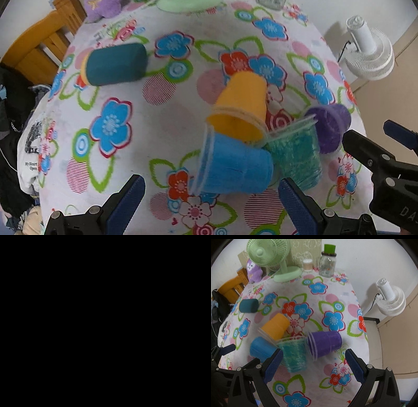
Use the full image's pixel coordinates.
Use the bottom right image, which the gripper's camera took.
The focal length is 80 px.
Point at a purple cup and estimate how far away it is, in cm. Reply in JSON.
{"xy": [324, 342], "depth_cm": 16.6}
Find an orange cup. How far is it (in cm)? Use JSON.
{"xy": [275, 325], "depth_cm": 19.1}
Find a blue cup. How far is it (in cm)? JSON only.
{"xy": [262, 348], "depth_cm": 16.2}
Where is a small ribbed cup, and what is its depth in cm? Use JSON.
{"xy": [307, 265], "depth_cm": 34.0}
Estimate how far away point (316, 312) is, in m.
0.269
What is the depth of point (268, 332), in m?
0.172
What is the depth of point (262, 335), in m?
0.237
